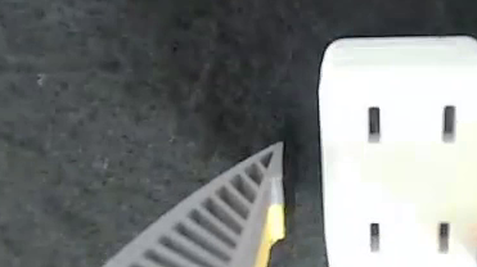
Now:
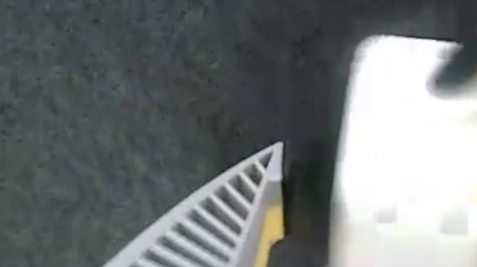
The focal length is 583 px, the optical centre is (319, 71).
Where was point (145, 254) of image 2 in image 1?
on the gripper
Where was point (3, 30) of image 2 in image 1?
out of view
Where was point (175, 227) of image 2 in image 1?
on the gripper
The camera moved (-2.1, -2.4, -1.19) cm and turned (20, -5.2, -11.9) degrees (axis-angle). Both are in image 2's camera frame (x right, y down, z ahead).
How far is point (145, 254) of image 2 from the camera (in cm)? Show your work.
Same point in image 1: it moves with the camera, so can't triangulate
Depth by eye ~ 9.2 cm
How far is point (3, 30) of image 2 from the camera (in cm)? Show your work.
Same point in image 1: out of view, so can't triangulate
Depth by eye ~ 14.4 cm
